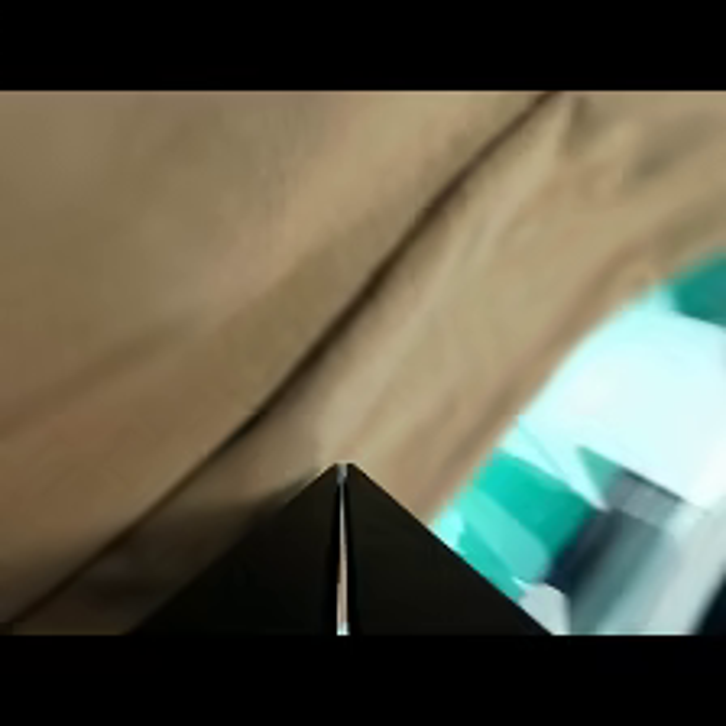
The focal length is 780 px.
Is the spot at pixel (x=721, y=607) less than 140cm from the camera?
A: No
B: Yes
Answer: B
